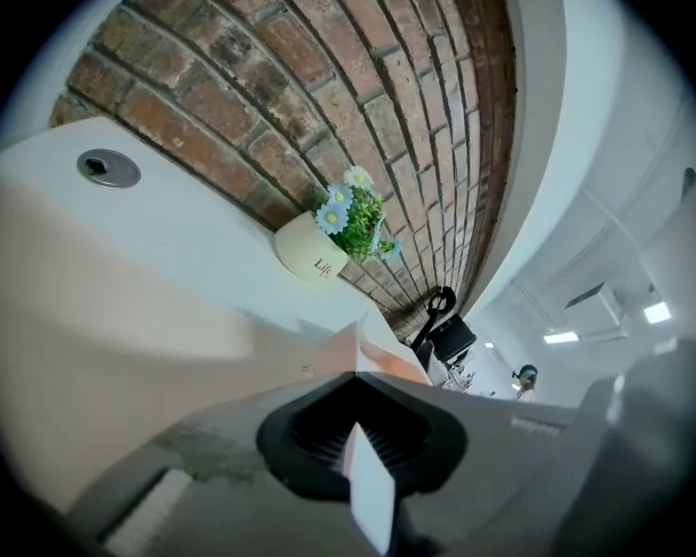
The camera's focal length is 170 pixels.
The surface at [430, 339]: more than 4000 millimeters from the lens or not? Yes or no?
No.
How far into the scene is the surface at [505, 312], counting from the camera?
Approx. 281.2 centimeters.
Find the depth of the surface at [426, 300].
Approx. 103.3 centimeters.
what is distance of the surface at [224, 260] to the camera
Approx. 14.7 centimeters.
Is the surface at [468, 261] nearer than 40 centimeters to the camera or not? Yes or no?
No.
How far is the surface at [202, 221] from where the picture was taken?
Approx. 14.6 centimeters.
